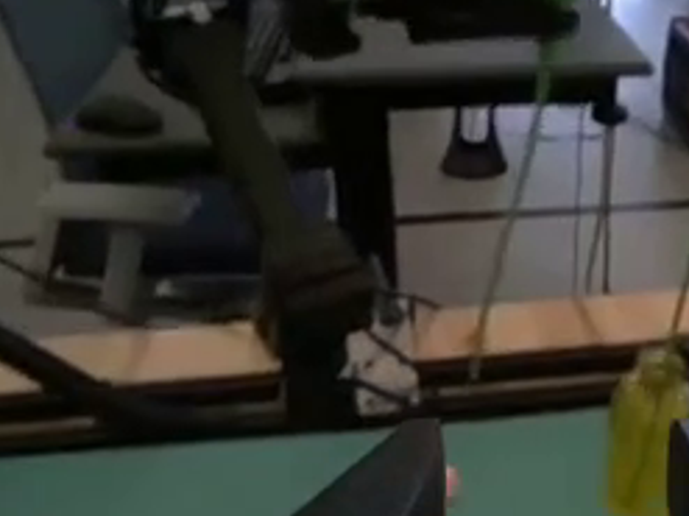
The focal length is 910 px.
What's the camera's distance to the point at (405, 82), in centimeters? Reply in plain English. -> The estimated depth of the point at (405, 82) from the camera is 114.7 centimeters.
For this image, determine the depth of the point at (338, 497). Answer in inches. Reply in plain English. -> Along the camera's viewing axis, the point at (338, 497) is 3.2 inches out.
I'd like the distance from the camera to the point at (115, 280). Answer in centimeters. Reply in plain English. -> The distance between the lens and the point at (115, 280) is 160.2 centimeters.
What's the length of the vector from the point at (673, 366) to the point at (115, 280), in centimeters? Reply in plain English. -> From the point at (673, 366) to the point at (115, 280) it is 116.9 centimeters.
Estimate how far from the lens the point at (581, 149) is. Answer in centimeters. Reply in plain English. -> The point at (581, 149) sits 334.9 centimeters from the camera.
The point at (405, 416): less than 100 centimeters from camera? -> yes
